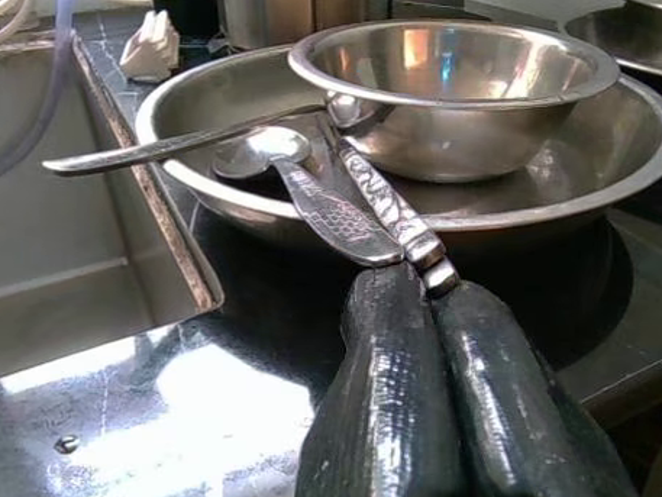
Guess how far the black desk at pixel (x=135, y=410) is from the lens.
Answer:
About 14.4 centimetres.
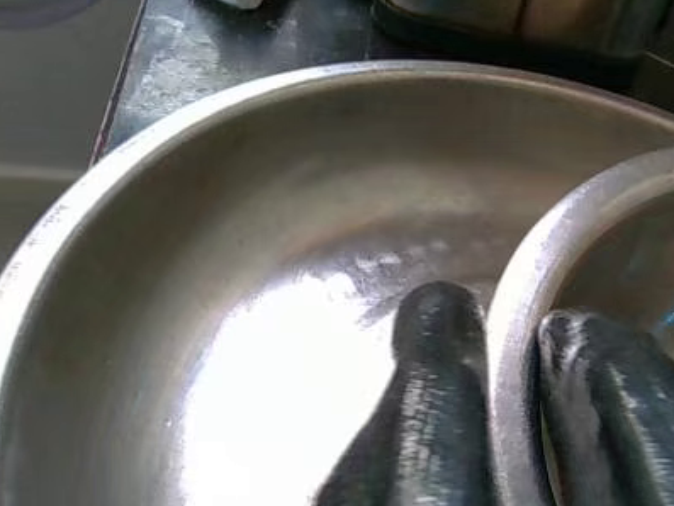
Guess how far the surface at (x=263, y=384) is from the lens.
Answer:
About 13.4 centimetres.
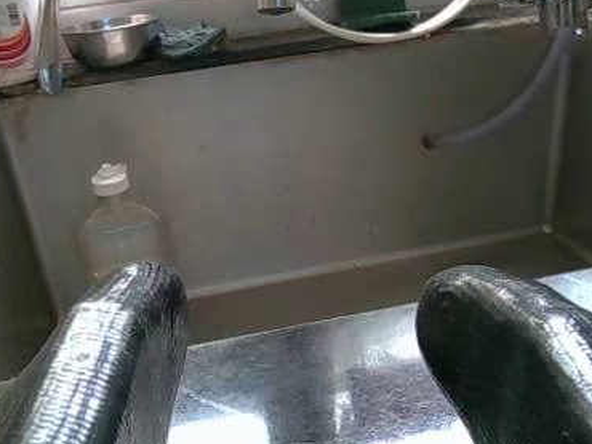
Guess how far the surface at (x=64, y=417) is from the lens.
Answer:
About 5.8 centimetres.
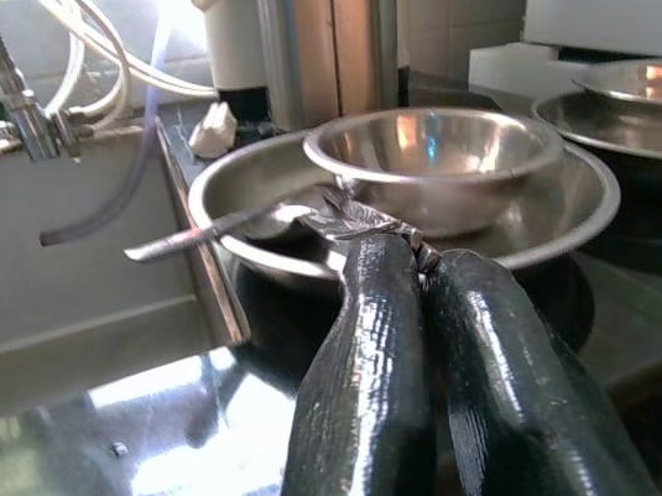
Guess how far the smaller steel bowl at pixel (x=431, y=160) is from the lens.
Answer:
About 27.4 centimetres.
